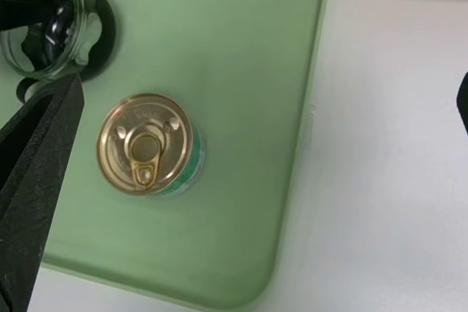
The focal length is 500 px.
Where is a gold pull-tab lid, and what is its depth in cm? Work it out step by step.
Position in the image: (146, 143)
Edges: (145, 132), (145, 188)
Apparent size = 188 - 132 = 56 px
True size ≈ 3.5 cm
Distance from the camera = focal length × true size / apparent size = 500 × 3.5 / 56 = 31.2 cm
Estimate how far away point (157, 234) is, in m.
0.33
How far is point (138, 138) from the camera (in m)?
0.32
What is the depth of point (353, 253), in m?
0.30
